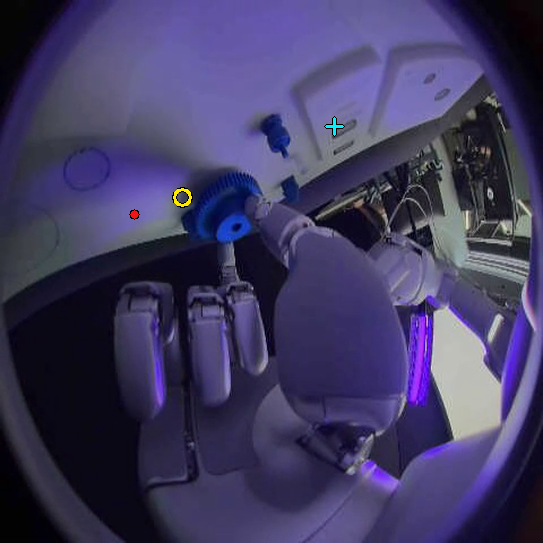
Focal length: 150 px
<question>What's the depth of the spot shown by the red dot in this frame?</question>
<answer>81 millimetres.</answer>
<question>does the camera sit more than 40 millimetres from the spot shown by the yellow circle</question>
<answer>Yep.</answer>
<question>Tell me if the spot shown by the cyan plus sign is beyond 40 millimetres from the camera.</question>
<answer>Yep.</answer>
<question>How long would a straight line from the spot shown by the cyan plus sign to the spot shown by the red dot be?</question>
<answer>158 millimetres.</answer>
